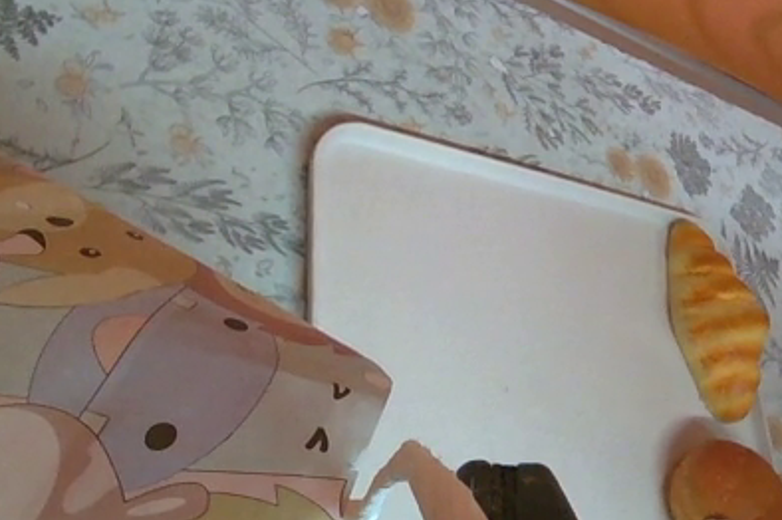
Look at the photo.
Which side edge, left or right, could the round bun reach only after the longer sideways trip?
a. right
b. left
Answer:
b
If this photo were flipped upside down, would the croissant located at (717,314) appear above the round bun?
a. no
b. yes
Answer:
a
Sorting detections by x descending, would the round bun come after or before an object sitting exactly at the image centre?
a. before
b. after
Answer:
a
